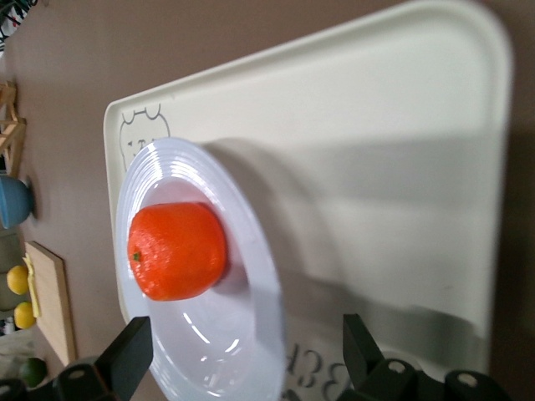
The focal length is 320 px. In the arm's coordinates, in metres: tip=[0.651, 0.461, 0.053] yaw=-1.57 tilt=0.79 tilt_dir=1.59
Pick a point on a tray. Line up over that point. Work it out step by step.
Tray: at (357, 133)
Going straight down, the gripper lands at: (269, 309)
Offset right in the picture ~ 0.032 m
Offset up in the picture ~ 0.093 m
Picture right, in the arm's axes = (cos(yaw), sin(yaw)) = (cos(-1.57), sin(-1.57)) = (0.001, -1.000)
Picture up, in the arm's axes = (-sin(yaw), cos(yaw)) = (1.000, 0.001)
Move = offset right * picture right + offset up * picture up = 0.032 * (0.001, -1.000) + 0.093 * (1.000, 0.001) = (0.093, -0.032) m
Goal = tip + move = (0.651, 0.461) + (0.093, -0.032) = (0.744, 0.429) m
Length of the move = sqrt(0.093**2 + (-0.032)**2) = 0.098 m
Lined up before moving (within 0.02 m)? 0.098 >= 0.02, so no
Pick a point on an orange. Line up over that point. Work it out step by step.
Orange: at (177, 244)
Going straight down, the gripper lands at: (269, 309)
Offset right in the picture ~ -0.073 m
Offset up in the picture ~ 0.026 m
Picture right, in the arm's axes = (cos(yaw), sin(yaw)) = (cos(-1.57), sin(-1.57)) = (0.001, -1.000)
Picture up, in the arm's axes = (-sin(yaw), cos(yaw)) = (1.000, 0.001)
Move = offset right * picture right + offset up * picture up = -0.073 * (0.001, -1.000) + 0.026 * (1.000, 0.001) = (0.026, 0.073) m
Goal = tip + move = (0.651, 0.461) + (0.026, 0.073) = (0.677, 0.534) m
Length of the move = sqrt(0.026**2 + 0.073**2) = 0.077 m
Lined up before moving (within 0.02 m)? 0.077 >= 0.02, so no
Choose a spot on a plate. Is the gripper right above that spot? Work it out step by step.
Plate: at (218, 340)
Going straight down, the gripper lands at: (269, 309)
Offset right in the picture ~ -0.091 m
Offset up in the picture ~ -0.068 m
Picture right, in the arm's axes = (cos(yaw), sin(yaw)) = (cos(-1.57), sin(-1.57)) = (0.001, -1.000)
Picture up, in the arm's axes = (-sin(yaw), cos(yaw)) = (1.000, 0.001)
Move = offset right * picture right + offset up * picture up = -0.091 * (0.001, -1.000) + (-0.068) * (1.000, 0.001) = (-0.068, 0.091) m
Goal = tip + move = (0.651, 0.461) + (-0.068, 0.091) = (0.583, 0.552) m
Length of the move = sqrt((-0.068)**2 + 0.091**2) = 0.114 m
Lined up (within 0.02 m)? 0.114 >= 0.02, so no
